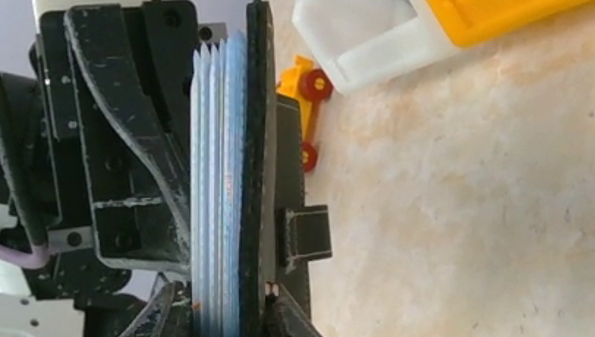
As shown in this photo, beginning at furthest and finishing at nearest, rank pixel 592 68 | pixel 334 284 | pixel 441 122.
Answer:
1. pixel 334 284
2. pixel 441 122
3. pixel 592 68

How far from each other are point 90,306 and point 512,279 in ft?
1.011

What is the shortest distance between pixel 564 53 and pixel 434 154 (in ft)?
0.326

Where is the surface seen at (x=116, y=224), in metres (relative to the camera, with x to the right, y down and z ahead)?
(-0.067, 0.021, 0.227)

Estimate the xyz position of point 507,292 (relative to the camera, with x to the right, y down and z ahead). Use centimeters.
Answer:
(10.6, 6.3, 32.8)

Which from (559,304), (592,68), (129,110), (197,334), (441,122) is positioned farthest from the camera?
(441,122)

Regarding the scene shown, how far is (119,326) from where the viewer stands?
1.577ft

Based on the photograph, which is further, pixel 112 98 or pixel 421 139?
pixel 421 139

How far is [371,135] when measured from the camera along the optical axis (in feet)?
1.570

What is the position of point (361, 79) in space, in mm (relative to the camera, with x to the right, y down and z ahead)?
(43, -61, 452)

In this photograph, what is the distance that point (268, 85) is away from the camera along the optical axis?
4.59 inches

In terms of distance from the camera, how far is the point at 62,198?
0.254 metres

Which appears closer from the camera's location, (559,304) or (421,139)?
(559,304)

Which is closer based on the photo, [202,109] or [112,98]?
[202,109]

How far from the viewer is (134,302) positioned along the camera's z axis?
19.58 inches

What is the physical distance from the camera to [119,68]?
229mm

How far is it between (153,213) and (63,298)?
194 millimetres

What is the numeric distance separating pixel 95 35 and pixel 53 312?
0.299 meters

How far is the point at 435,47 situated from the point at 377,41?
4.7 cm

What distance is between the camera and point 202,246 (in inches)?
4.53

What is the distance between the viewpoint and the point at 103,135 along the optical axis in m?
0.232

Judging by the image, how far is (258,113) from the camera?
4.51 inches

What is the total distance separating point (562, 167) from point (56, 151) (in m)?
0.237
